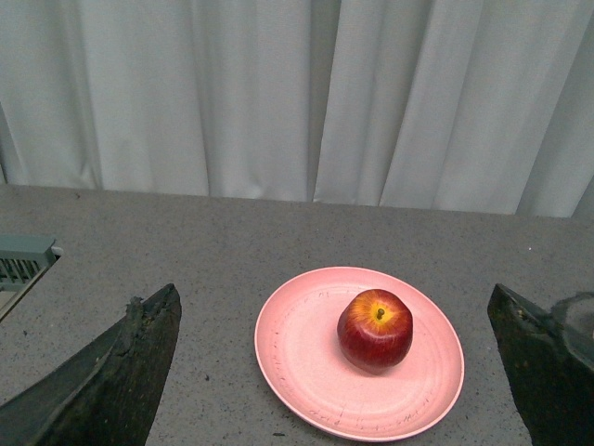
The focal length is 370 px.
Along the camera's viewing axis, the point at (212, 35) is 56.1 cm out.
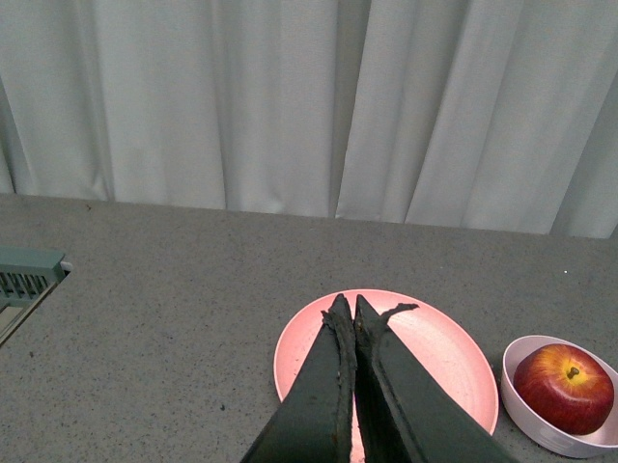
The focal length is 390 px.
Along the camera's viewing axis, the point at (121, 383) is 39.5 cm out.
